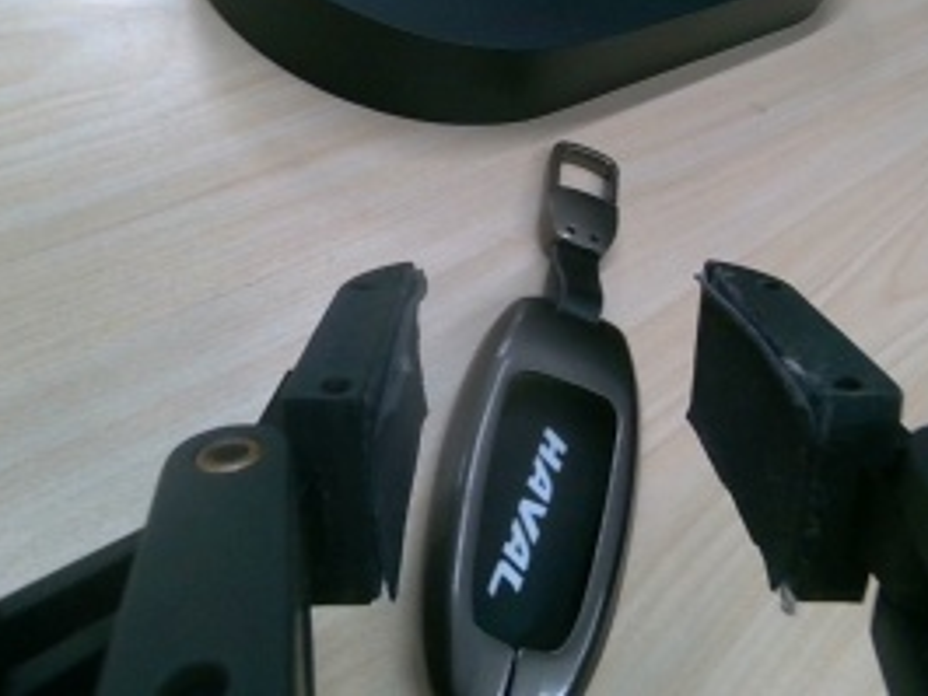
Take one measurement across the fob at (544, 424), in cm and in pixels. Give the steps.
Physical span ≈ 3.9 cm
Edge pixels: (452, 409), (635, 440)
Span in the image = √((635 − 452)² + (440 − 409)²) = 186 px
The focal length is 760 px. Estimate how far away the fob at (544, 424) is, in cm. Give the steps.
Distance from the camera = focal length × physical span / span in the image = 760 × 3.9 / 186 = 15.9 cm
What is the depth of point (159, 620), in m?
0.052
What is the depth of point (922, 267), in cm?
25.3
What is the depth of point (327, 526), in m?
0.077
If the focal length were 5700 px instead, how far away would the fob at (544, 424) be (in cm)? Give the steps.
Distance from the camera = focal length × physical span / span in the image = 5700 × 3.9 / 186 = 119.5 cm
